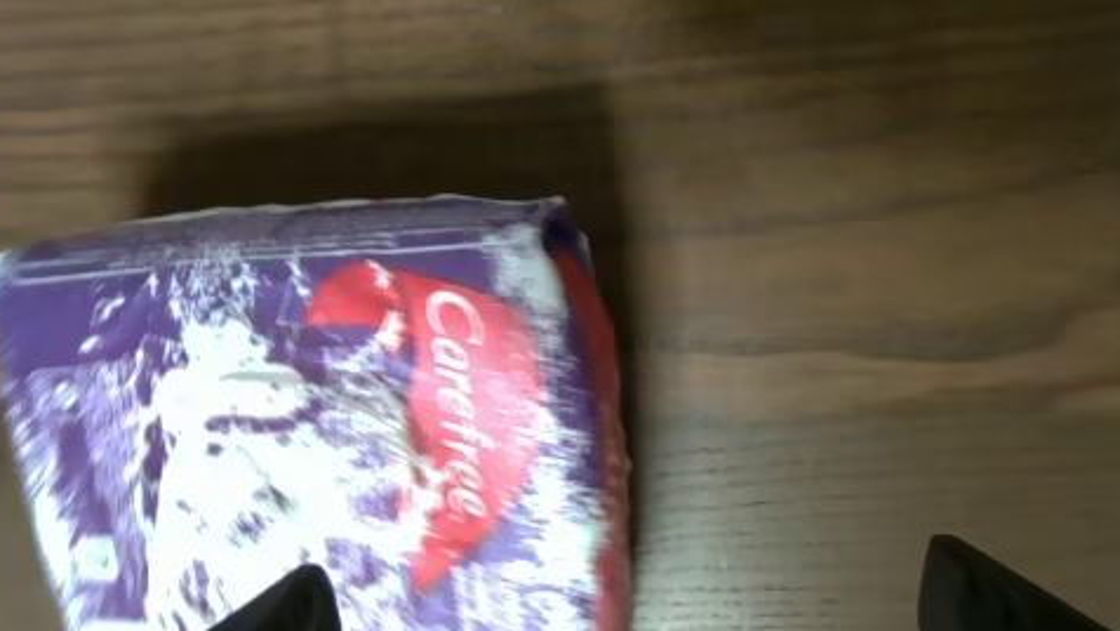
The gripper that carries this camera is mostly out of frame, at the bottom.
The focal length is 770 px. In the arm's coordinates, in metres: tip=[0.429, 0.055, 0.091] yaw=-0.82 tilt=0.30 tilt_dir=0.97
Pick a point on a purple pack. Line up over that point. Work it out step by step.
Purple pack: at (314, 377)
Spot straight below the gripper: (624, 498)
Gap right in the image ~ -0.055 m
Gap up in the image ~ 0.021 m
Image right, in the arm's axes = (cos(yaw), sin(yaw)) = (cos(-0.82), sin(-0.82)) = (0.682, -0.731)
Image up, in the arm's axes = (-sin(yaw), cos(yaw)) = (0.731, 0.682)
Move = gap right * image right + gap up * image up = -0.055 * (0.682, -0.731) + 0.021 * (0.731, 0.682) = (-0.022, 0.055) m
New position = tip + move = (0.429, 0.055) + (-0.022, 0.055) = (0.407, 0.110) m
Length of the move = sqrt((-0.022)**2 + 0.055**2) = 0.059 m
Lined up to begin with (within 0.02 m)? 0.059 >= 0.02, so no
